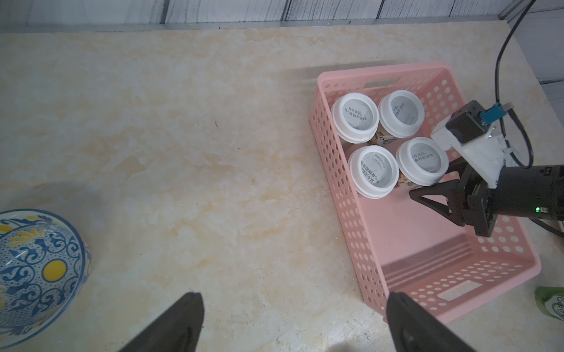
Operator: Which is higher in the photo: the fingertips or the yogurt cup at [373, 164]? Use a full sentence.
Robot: In the photo, the yogurt cup at [373, 164] appears higher than the fingertips.
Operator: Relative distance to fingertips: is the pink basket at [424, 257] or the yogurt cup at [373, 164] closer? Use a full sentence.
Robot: Of the pink basket at [424, 257] and the yogurt cup at [373, 164], the one with less distance to the fingertips is the yogurt cup.
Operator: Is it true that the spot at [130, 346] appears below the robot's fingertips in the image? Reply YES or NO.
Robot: YES.
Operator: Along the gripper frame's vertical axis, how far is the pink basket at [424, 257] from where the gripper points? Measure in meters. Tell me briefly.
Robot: It's 0.164 metres down.
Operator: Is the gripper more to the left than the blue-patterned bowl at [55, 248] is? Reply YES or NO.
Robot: NO
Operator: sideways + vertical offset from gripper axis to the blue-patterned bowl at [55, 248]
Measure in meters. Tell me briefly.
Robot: Move the gripper 0.276 metres left and 0.082 metres down.
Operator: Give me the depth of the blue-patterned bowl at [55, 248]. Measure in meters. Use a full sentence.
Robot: Measured from the camera, the blue-patterned bowl at [55, 248] is 0.234 metres away.
